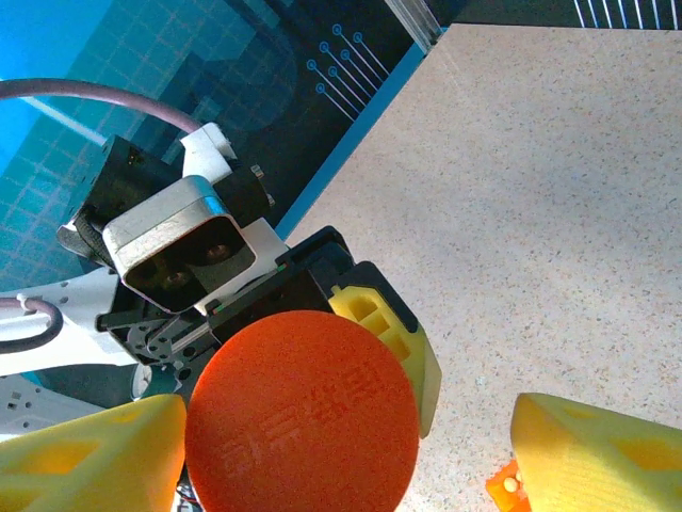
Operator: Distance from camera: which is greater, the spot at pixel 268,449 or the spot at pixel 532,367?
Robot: the spot at pixel 532,367
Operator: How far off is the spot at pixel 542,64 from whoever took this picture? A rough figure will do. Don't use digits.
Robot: five hundred forty-four millimetres
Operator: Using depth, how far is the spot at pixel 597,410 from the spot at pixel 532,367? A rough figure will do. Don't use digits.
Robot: three hundred forty-five millimetres
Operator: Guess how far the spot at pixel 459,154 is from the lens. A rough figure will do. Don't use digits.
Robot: five hundred seventy-five millimetres
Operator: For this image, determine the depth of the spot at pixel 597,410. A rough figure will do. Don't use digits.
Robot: eighty millimetres
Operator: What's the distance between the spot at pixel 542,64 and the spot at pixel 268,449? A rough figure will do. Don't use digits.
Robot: six hundred fifteen millimetres
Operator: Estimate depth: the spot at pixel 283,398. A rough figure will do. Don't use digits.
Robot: eighty-seven millimetres
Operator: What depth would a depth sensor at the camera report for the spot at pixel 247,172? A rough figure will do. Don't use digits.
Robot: one hundred fifty-eight millimetres
